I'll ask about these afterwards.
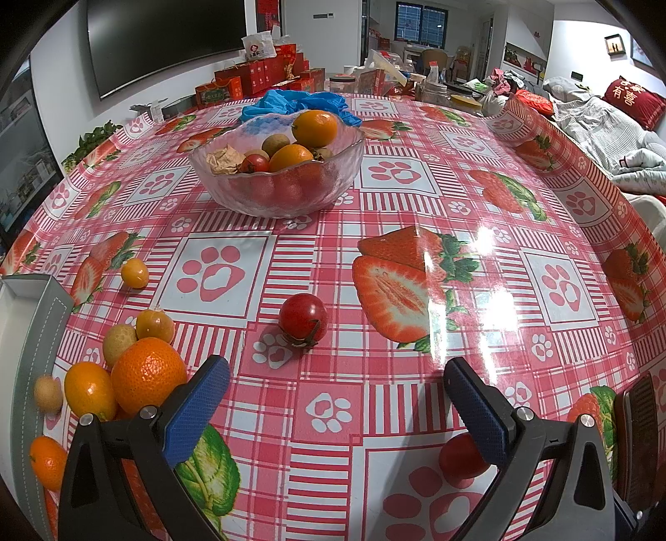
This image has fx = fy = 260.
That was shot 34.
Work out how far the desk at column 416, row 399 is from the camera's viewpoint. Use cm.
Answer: About 10.5cm from the camera.
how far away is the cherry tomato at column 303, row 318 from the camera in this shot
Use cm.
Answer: Depth: 10.9cm.
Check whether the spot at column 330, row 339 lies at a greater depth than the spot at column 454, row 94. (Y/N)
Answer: N
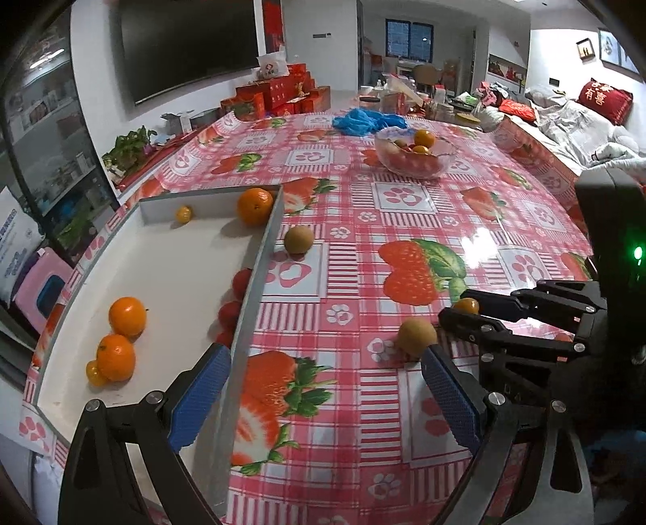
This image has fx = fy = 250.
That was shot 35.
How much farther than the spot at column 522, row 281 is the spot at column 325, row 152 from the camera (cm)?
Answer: Around 19.4cm deeper.
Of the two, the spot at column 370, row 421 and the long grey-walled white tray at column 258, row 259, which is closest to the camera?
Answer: It's the spot at column 370, row 421.
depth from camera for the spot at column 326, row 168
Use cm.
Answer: Its depth is about 34.5cm.
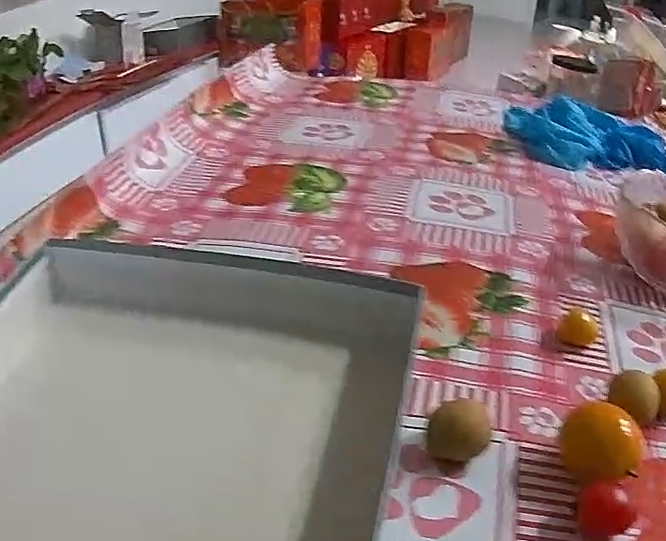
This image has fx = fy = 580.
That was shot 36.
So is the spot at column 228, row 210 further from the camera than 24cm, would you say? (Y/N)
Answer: Y
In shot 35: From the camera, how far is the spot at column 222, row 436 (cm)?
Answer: 11.1cm or so.
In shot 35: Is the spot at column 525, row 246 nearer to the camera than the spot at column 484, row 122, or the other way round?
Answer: Closer: the spot at column 525, row 246
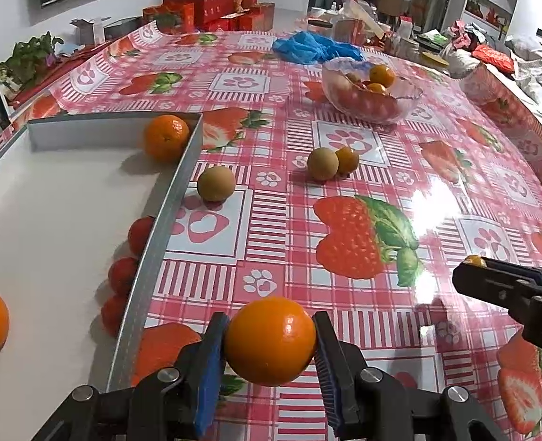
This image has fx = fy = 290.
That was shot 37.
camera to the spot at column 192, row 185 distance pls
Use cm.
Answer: It's roughly 22.5cm from the lens.
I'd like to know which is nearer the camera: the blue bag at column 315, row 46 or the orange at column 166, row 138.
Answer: The orange is nearer the lens.
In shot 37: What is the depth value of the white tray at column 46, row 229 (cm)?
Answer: 18.0cm from the camera.
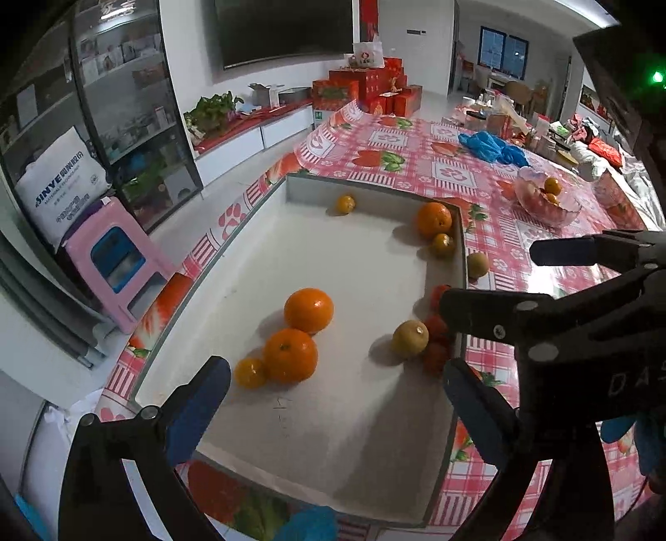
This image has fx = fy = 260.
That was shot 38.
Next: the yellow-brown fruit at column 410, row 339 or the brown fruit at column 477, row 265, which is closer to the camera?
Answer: Pretty sure it's the yellow-brown fruit.
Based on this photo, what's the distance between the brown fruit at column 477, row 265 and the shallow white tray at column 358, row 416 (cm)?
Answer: 17.6cm
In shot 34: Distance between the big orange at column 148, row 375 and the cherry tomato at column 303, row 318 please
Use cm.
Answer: It's about 7.2cm.
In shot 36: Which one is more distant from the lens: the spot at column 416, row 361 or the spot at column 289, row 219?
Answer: That would be the spot at column 289, row 219.
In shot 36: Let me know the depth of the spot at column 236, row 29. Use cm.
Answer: That's 204.3cm.
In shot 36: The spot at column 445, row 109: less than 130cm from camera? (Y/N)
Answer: Y
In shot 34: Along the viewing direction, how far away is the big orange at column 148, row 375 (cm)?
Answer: Around 7.8cm.
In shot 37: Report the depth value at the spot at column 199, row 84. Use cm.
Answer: Maybe 35.6cm.
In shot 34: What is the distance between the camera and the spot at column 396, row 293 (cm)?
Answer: Close to 13.9cm.
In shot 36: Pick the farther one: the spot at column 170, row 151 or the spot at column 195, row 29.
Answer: The spot at column 195, row 29 is further away.
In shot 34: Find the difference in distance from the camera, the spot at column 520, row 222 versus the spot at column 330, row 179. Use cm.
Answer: by 3.9cm
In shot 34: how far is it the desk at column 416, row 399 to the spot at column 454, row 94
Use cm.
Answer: Around 94.0cm, point to point.
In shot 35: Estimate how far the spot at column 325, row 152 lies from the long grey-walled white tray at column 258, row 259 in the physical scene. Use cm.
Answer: The distance is about 29.4cm.
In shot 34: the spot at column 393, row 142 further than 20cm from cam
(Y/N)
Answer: Y
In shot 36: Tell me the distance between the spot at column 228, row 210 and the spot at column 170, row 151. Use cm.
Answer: Just about 10.6cm.
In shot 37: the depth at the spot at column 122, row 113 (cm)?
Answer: It's roughly 23.2cm from the lens.
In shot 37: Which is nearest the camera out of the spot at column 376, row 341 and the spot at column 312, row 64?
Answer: The closer one is the spot at column 376, row 341.
